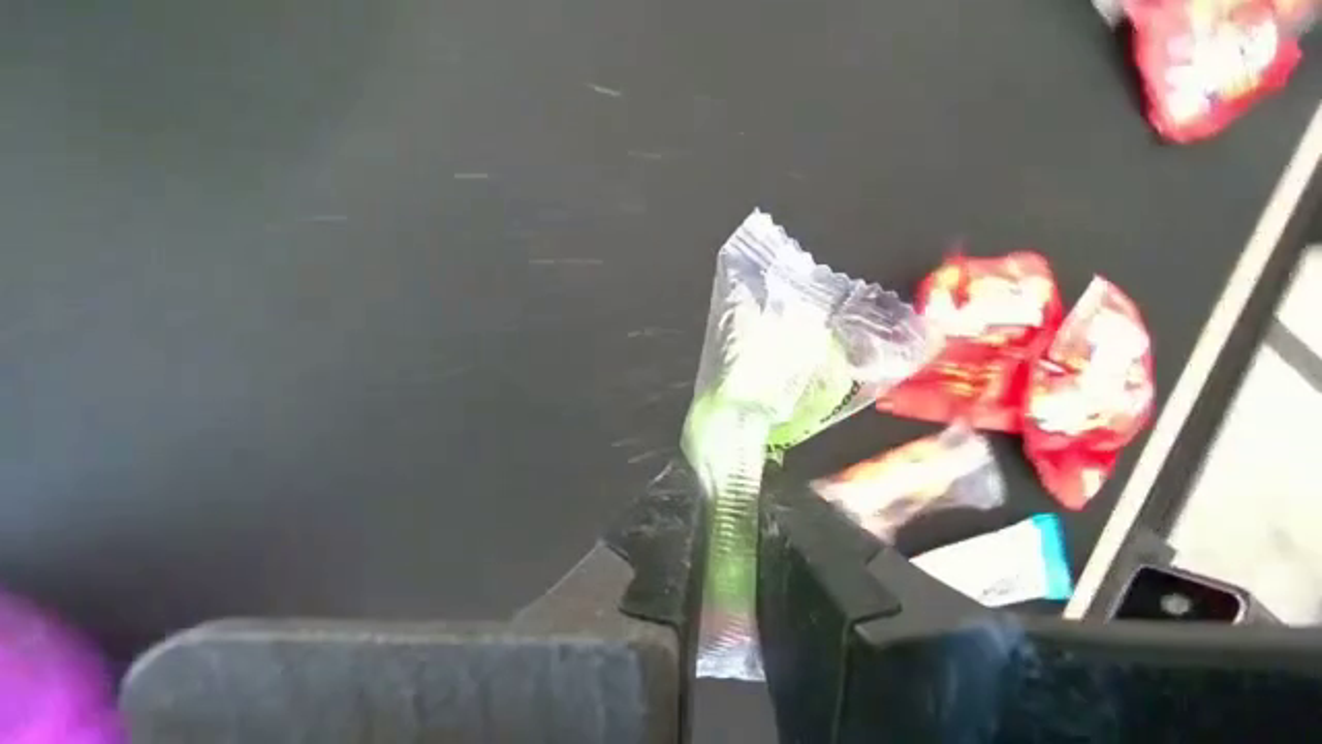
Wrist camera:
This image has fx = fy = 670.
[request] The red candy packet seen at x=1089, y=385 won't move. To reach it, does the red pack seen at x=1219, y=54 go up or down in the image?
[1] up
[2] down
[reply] 2
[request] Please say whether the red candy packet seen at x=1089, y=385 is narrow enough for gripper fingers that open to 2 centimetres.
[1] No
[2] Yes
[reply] 1
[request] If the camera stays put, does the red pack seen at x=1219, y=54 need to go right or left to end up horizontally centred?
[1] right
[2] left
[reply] 2
